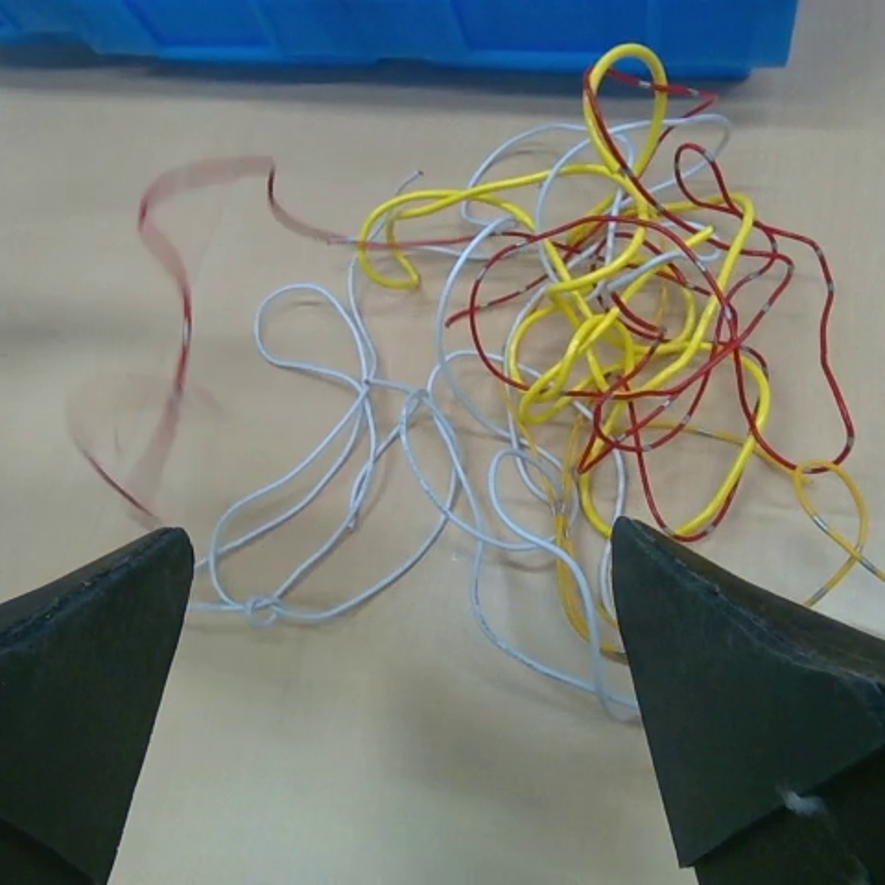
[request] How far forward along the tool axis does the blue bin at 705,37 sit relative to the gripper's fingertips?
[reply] It's 6.4 inches.
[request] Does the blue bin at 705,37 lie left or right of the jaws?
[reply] Looks like right.
